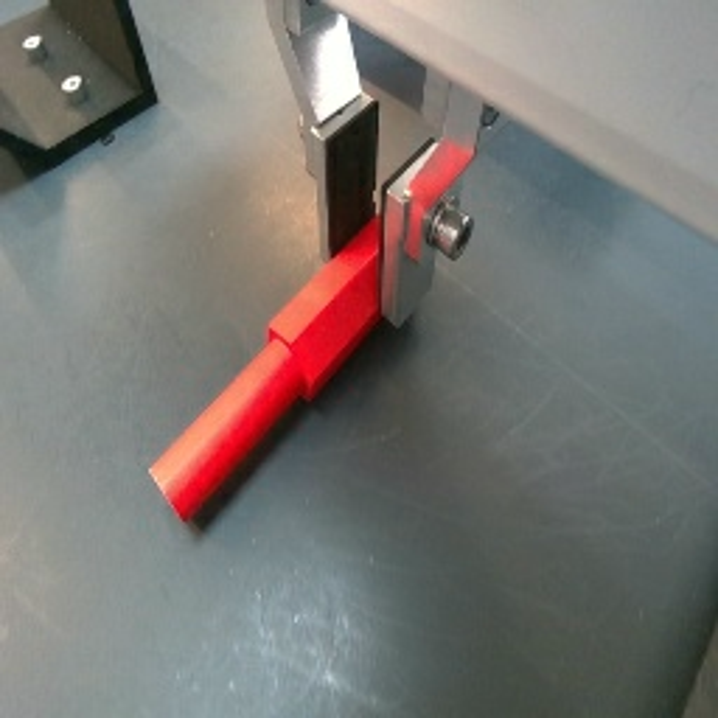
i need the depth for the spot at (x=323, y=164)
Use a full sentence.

The spot at (x=323, y=164) lies at roughly 13.5 cm from the camera.

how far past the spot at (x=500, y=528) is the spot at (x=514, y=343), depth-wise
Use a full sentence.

Behind the spot at (x=500, y=528), at a greater camera distance, sits the spot at (x=514, y=343), by 2.9 cm.

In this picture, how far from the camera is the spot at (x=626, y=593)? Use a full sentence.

In camera coordinates, the spot at (x=626, y=593) has a depth of 11.3 cm.

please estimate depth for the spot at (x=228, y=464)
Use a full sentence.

The depth of the spot at (x=228, y=464) is 13.1 cm.

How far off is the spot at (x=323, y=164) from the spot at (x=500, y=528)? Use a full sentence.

Measured point to point, the spot at (x=500, y=528) and the spot at (x=323, y=164) are 9.6 cm apart.

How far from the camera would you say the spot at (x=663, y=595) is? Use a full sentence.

The distance between the lens and the spot at (x=663, y=595) is 11.3 cm.

